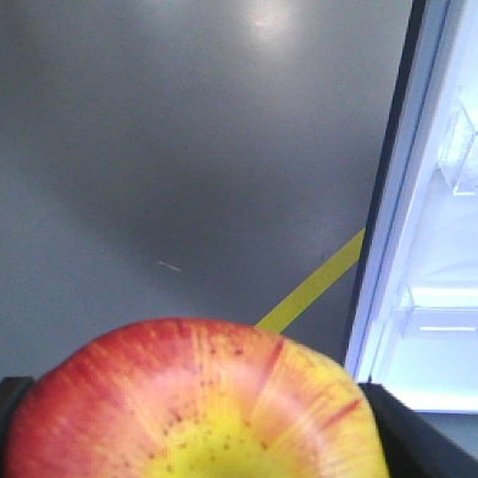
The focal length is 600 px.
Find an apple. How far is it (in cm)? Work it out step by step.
Location: (193, 451)
Edge pixels: (5, 451), (382, 451)
Size in the image = 382 − 5 = 377 px
Real size ≈ 6.0 cm
Distance from the camera = focal length × real size / size in the image = 600 × 6.0 / 377 = 9.5 cm
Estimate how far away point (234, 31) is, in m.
2.226
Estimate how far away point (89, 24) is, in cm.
234.8
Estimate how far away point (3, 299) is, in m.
1.464
